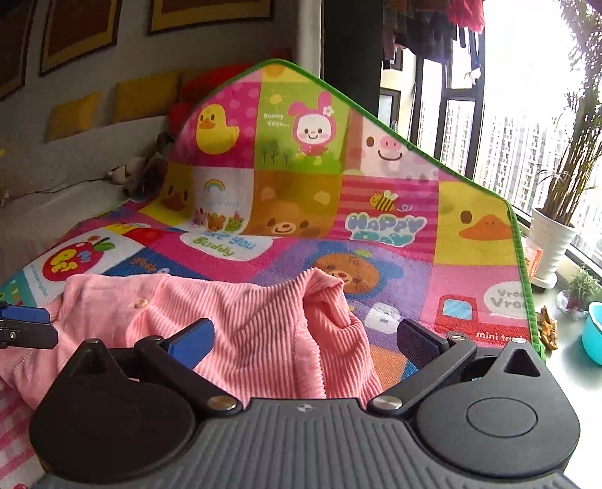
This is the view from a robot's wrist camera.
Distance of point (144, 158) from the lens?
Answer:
40.1 inches
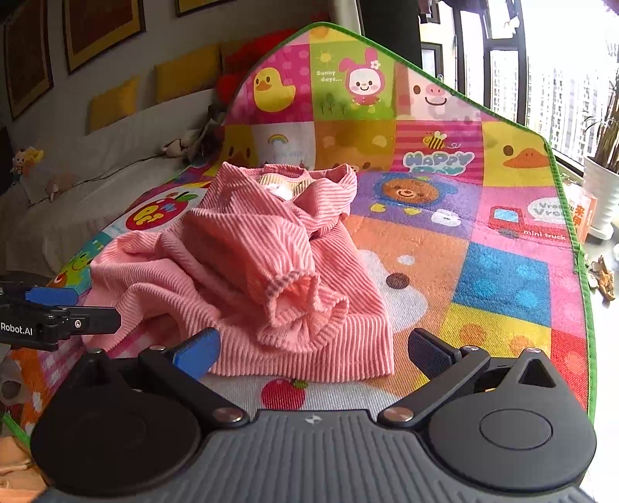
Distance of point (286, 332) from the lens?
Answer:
6.6 inches
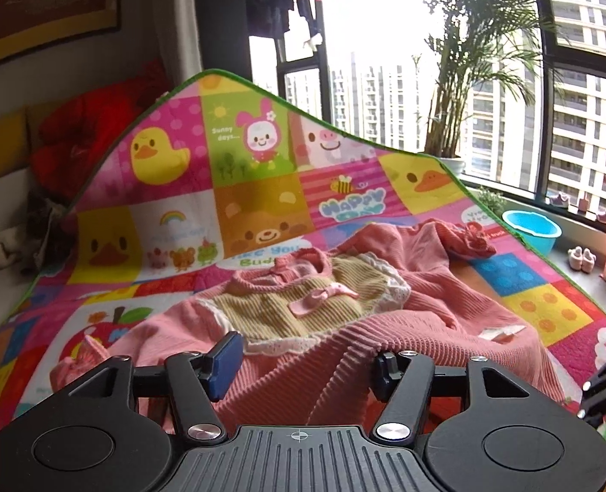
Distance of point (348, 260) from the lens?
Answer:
16.9 inches
